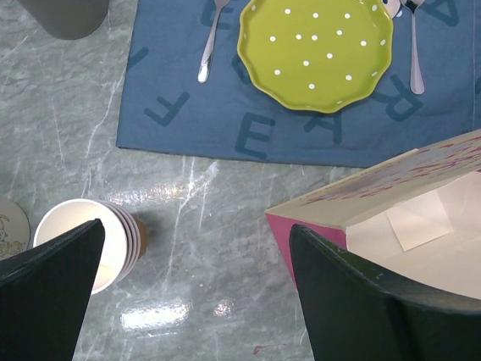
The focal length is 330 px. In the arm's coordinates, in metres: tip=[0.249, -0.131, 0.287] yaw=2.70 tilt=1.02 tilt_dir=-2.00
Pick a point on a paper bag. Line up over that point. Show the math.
Paper bag: pixel (406, 213)
Spot straight below the gripper: (209, 233)
Error right in the picture ≈ 0.248 m
Error up in the picture ≈ 0.028 m
Picture right, in the arm's axes = (cos(yaw), sin(yaw)) = (cos(2.70), sin(2.70)) = (-0.904, 0.427)
Picture up, in the arm's axes = (-sin(yaw), cos(yaw)) = (-0.427, -0.904)
Move = error right × picture right + error up × picture up = 0.248 × (-0.904, 0.427) + 0.028 × (-0.427, -0.904) = (-0.236, 0.081) m
New position = tip + move = (0.249, -0.131) + (-0.236, 0.081) = (0.013, -0.050) m
Distance to move = √((-0.236)² + 0.081²) = 0.250 m
Lined up before the move (within 0.02 m)? 0.250 ≥ 0.02, so no
